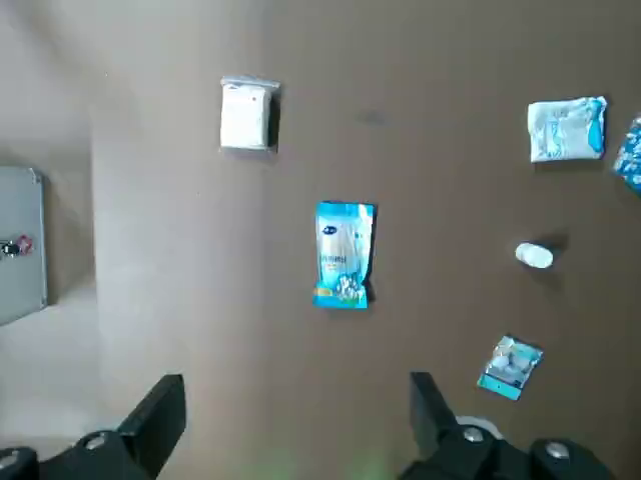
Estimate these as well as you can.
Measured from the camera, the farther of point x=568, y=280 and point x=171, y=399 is point x=568, y=280.
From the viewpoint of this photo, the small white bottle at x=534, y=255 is 0.580 meters away.
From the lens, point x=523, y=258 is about 0.604 meters away.
